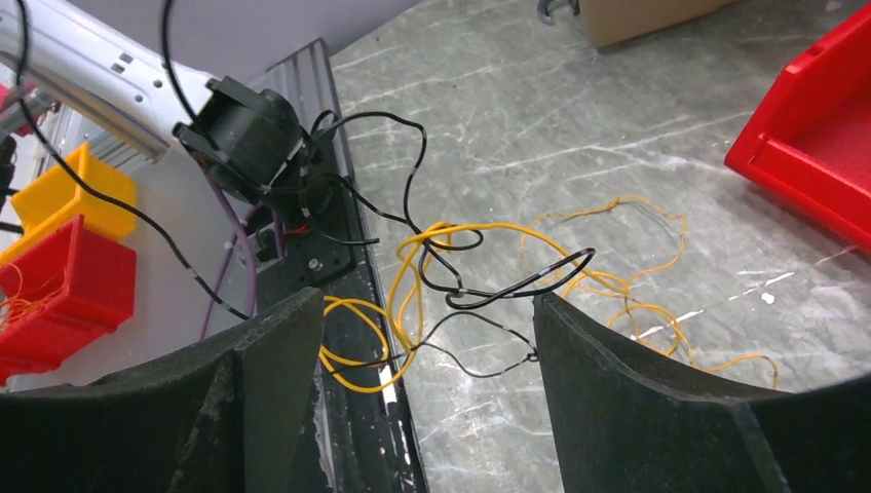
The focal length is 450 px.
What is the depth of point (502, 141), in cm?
42.3
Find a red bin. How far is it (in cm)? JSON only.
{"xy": [77, 267], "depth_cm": 47.3}
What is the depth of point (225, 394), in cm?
8.3
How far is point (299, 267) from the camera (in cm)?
44.1
